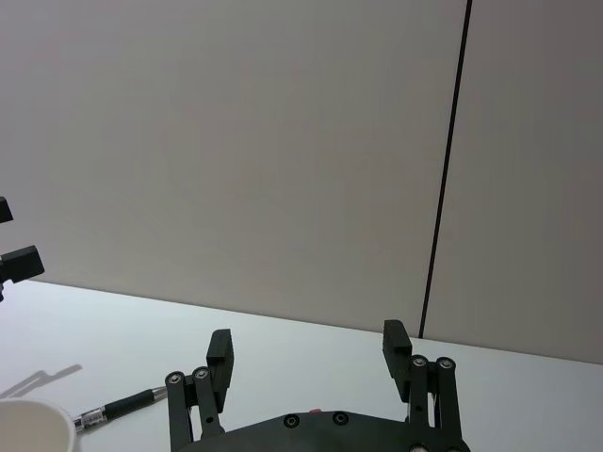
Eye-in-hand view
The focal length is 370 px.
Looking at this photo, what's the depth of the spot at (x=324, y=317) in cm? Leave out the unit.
44.1

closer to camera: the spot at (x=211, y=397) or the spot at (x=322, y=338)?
spot at (x=211, y=397)

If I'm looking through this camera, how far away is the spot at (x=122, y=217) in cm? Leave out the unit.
46.4

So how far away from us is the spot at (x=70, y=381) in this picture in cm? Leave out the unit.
35.2

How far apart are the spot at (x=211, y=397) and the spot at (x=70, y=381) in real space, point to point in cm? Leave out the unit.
30.4

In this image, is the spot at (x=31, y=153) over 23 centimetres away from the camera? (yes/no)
Yes

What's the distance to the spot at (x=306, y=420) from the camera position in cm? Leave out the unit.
10.1

